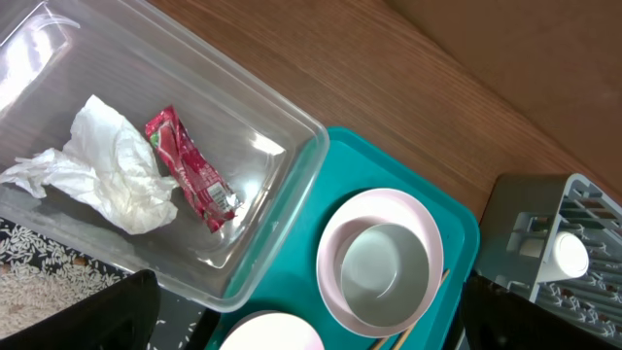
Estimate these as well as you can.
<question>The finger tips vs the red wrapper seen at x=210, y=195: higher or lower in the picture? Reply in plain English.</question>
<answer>The finger tips are lower in the picture.</answer>
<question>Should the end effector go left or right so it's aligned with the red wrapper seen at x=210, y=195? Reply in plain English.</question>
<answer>For the red wrapper, it's left.</answer>
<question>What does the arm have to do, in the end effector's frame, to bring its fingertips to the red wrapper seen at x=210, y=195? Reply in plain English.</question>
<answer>Measured from the fingertips in the gripper's own frame, the red wrapper seen at x=210, y=195 lies 10.9 centimetres left, 9.6 centimetres down and 22.3 centimetres forward.</answer>
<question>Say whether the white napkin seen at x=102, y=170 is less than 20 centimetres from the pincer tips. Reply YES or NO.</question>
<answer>NO.</answer>
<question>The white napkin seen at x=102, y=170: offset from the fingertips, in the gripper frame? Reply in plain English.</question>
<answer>It's 19.0 centimetres left, 4.9 centimetres down and 18.6 centimetres forward.</answer>
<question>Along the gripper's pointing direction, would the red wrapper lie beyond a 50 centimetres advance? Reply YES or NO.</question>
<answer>NO.</answer>
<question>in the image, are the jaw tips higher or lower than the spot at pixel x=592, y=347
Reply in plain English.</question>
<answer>In the image, the jaw tips appear higher than the spot at pixel x=592, y=347.</answer>
